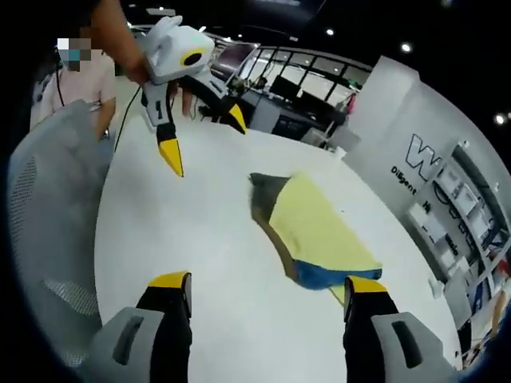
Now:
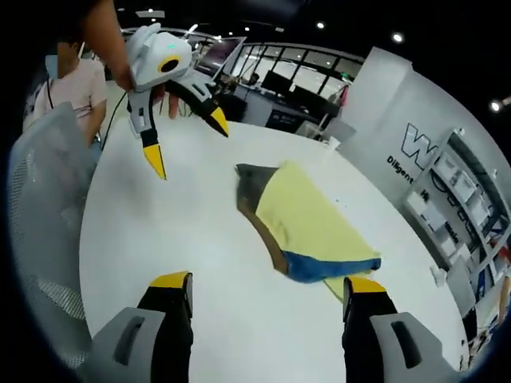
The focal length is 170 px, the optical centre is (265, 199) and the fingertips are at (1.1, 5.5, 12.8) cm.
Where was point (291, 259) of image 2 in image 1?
[301, 267]
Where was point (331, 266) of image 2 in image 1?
[337, 275]
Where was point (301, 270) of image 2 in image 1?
[310, 278]
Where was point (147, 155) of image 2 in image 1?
[164, 151]
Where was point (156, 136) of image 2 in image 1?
[174, 131]
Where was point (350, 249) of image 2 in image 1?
[354, 259]
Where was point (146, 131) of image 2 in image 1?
[163, 124]
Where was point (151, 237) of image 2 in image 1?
[166, 240]
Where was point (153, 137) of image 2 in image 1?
[171, 131]
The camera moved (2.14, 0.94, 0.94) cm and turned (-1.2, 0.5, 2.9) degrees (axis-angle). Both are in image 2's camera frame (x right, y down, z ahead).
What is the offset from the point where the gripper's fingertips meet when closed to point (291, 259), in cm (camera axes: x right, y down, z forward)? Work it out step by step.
In image 1: (301, 267)
Lens distortion: too large to triangulate
Estimated depth: about 25.0 cm
Right of the camera: about 4.0 cm
Down from the camera: about 9.3 cm
Offset = (right, down, depth) - fingertips = (4.0, 9.3, 25.0) - (1.1, 5.5, 12.8) = (2.9, 3.8, 12.2) cm
Would closing now pinch that exact spot? no
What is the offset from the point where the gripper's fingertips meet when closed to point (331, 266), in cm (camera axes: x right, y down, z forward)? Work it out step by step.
In image 1: (337, 275)
Lens distortion: too large to triangulate
Estimated depth: about 26.0 cm
Right of the camera: about 11.4 cm
Down from the camera: about 11.7 cm
Offset = (right, down, depth) - fingertips = (11.4, 11.7, 26.0) - (1.1, 5.5, 12.8) = (10.3, 6.2, 13.2) cm
Would closing now pinch that exact spot? no
